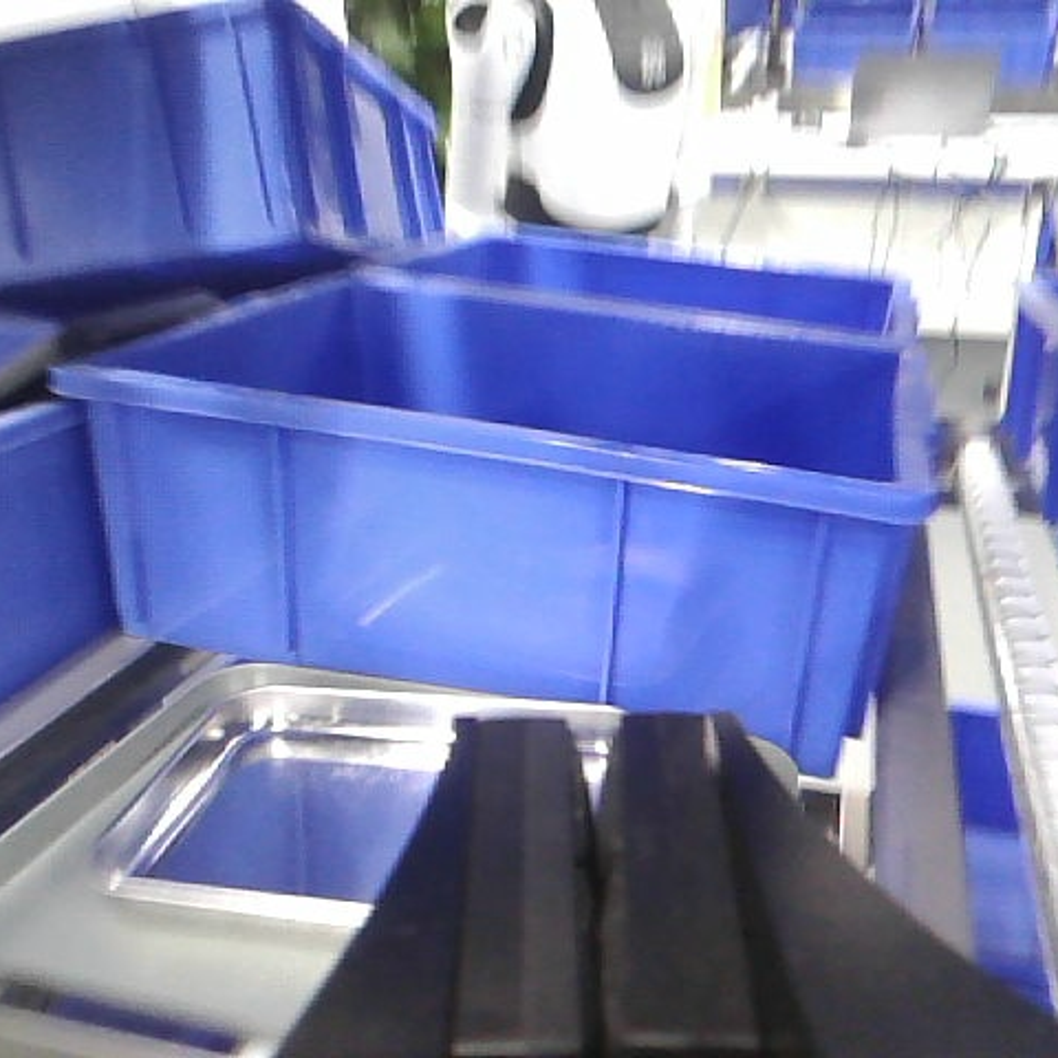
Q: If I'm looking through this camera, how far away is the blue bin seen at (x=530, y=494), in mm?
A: It's about 568 millimeters away.
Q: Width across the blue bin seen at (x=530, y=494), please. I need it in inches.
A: I'd say 17.9 inches.
